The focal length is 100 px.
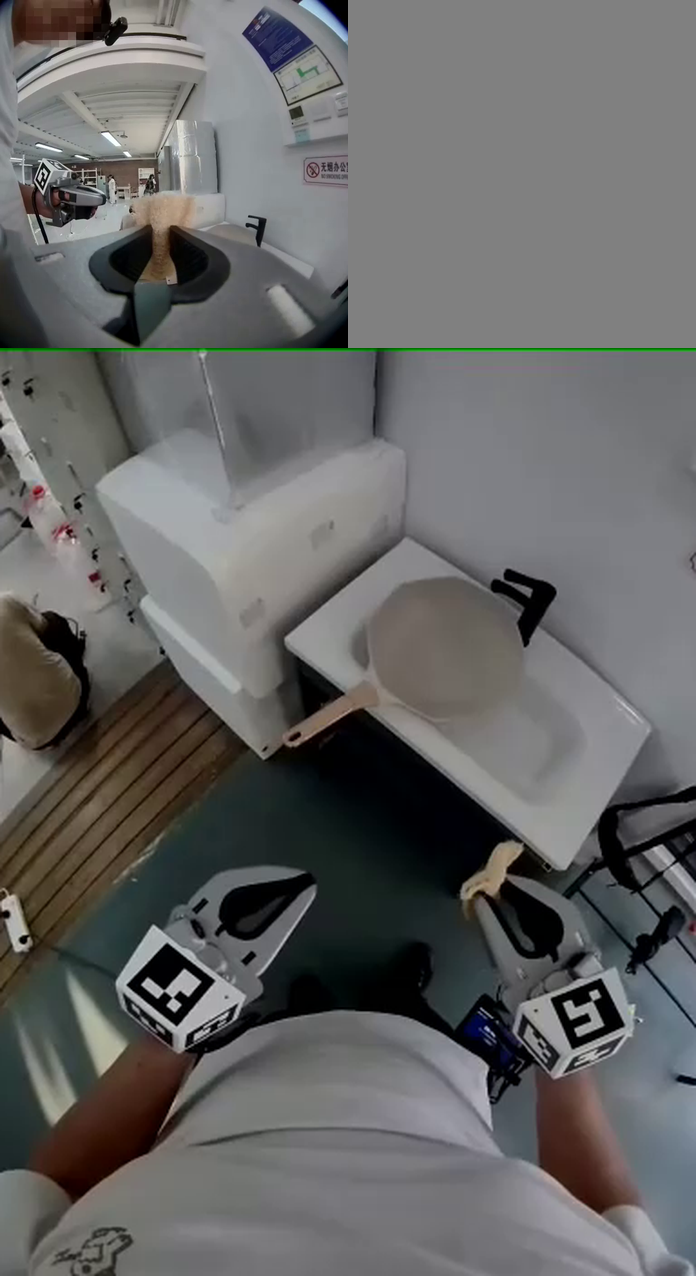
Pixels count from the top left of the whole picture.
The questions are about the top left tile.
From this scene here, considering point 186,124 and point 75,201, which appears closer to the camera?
point 75,201

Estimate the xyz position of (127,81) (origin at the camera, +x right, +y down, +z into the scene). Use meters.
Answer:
(-0.672, -1.426, 1.144)

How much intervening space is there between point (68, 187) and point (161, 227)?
0.226m

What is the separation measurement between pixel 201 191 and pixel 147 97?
1.919 meters

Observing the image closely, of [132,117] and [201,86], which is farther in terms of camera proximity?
[132,117]

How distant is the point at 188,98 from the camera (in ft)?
4.976

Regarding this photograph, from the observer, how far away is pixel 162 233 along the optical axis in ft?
0.340

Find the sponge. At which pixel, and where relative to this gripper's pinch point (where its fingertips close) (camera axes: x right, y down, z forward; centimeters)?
(164,203), offset (0.8, -2.0, 0.6)

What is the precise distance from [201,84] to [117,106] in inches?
66.52

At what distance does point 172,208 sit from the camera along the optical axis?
11.4cm

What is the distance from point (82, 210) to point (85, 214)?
0.040 ft

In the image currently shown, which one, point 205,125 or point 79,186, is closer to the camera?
point 79,186

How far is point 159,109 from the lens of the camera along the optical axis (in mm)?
2095

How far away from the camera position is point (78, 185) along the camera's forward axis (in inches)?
7.87

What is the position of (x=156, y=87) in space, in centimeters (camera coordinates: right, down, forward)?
(-26.2, -146.8, 142.7)

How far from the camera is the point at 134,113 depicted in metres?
2.095

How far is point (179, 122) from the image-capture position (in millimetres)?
870

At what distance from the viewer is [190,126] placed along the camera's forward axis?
88.9cm
